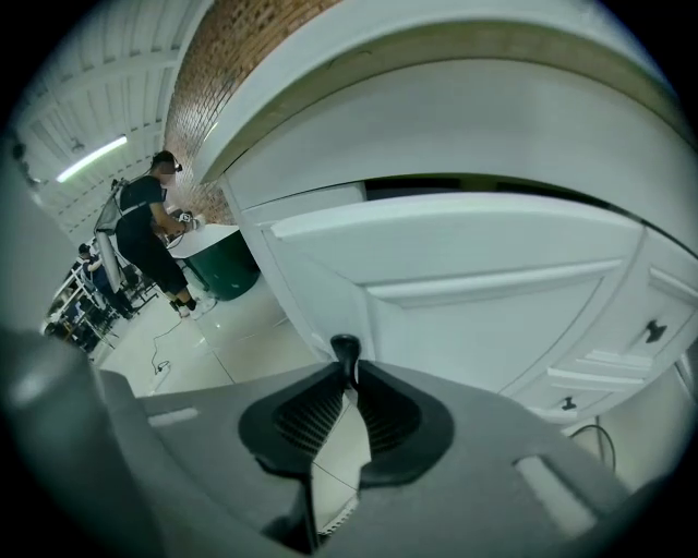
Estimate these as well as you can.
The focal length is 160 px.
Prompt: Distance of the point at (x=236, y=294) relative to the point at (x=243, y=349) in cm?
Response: Close to 65.4 cm.

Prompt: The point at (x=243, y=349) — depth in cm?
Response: Close to 82.1 cm.

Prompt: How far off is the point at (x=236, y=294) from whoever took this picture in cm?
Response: Somewhere near 127.7 cm.

